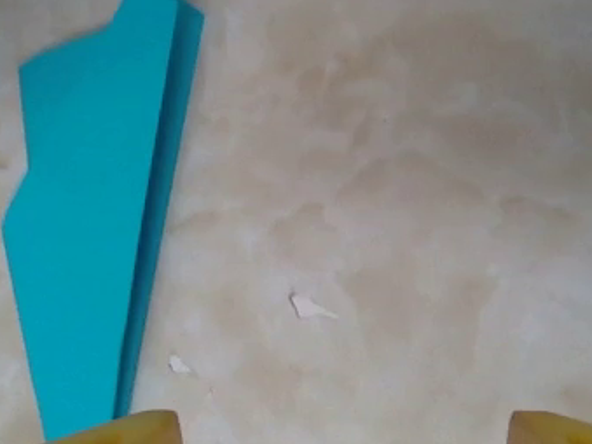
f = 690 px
the paper at 96,231 or the spot at pixel 509,366 in front:
The spot at pixel 509,366
the spot at pixel 571,138/the spot at pixel 248,30 farther from lens:
The spot at pixel 248,30
the spot at pixel 98,165 distance to camera:
22.4cm
camera depth of the spot at pixel 245,182:
21.5cm
